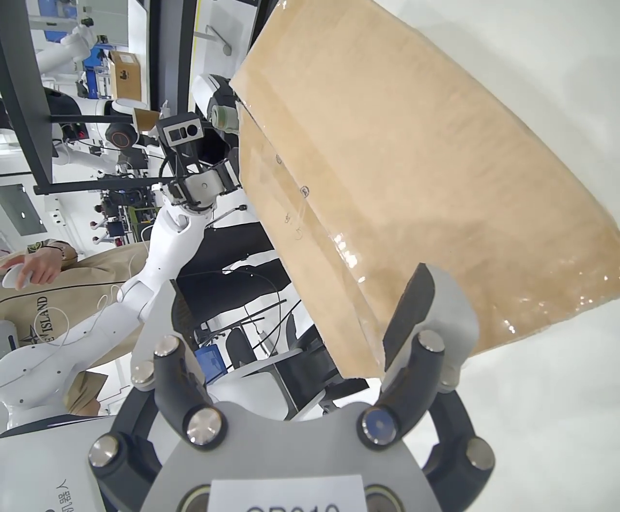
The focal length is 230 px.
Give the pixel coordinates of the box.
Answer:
[410, 170]

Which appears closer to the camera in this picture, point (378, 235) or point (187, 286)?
point (378, 235)

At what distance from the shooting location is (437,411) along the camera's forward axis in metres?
0.077

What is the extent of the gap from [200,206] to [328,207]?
292mm

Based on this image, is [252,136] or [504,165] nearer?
[504,165]

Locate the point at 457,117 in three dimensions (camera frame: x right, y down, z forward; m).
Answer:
(0.094, -0.082, 0.130)

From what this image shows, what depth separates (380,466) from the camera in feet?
0.168

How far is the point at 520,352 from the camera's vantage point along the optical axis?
0.813ft

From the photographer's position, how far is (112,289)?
2.001 feet

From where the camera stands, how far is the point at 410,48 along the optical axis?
143 millimetres

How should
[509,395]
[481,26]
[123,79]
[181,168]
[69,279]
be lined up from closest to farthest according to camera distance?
[481,26]
[509,395]
[181,168]
[69,279]
[123,79]

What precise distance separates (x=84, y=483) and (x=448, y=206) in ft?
1.854

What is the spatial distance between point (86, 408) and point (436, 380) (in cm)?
110.0

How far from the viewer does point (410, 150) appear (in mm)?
141

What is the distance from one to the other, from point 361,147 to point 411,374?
0.491 ft

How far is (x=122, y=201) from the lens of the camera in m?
2.731

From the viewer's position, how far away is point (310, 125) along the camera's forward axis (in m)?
0.196

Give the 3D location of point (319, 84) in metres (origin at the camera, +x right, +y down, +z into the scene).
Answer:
(0.016, -0.143, 0.187)
